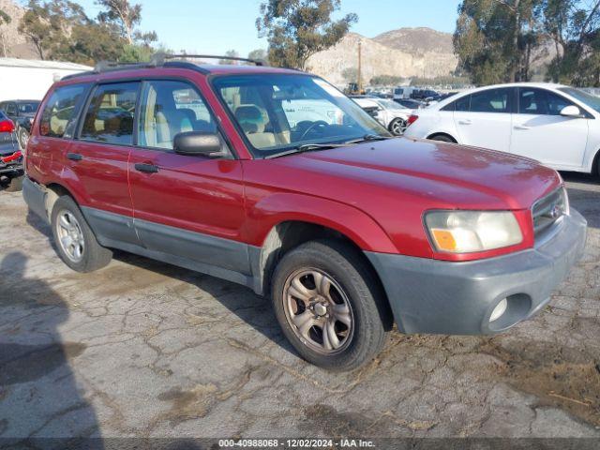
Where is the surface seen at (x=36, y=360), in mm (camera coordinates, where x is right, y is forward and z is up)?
(-1719, 3316, -882)

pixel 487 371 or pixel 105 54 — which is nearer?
pixel 487 371

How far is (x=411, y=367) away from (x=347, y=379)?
0.40 metres

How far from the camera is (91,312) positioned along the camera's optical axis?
4031mm

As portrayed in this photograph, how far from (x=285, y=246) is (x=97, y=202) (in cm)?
200

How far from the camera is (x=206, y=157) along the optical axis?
11.1 ft

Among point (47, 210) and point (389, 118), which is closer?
point (47, 210)

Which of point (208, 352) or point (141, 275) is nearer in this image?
point (208, 352)

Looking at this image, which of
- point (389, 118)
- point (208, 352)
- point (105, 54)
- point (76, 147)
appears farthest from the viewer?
point (105, 54)

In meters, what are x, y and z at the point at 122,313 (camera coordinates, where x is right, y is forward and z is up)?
(-1.39, 3.98, -0.69)

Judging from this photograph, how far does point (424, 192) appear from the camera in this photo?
258cm

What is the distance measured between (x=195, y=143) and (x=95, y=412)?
1627 millimetres

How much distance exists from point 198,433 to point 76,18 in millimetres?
54337

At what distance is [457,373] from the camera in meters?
2.96

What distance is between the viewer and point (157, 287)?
4.48 metres

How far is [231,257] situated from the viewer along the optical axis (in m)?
3.39

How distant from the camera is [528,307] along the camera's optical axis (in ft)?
8.59

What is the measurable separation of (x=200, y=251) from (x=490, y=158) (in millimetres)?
2060

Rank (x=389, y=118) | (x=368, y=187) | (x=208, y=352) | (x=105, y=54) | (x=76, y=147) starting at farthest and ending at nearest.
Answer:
(x=105, y=54), (x=389, y=118), (x=76, y=147), (x=208, y=352), (x=368, y=187)

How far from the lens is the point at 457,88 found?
56.1 meters

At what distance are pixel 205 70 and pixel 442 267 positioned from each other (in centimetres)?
219

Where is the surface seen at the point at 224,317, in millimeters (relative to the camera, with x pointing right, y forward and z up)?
(-565, 3814, -692)

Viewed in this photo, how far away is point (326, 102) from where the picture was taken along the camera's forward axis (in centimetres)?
400
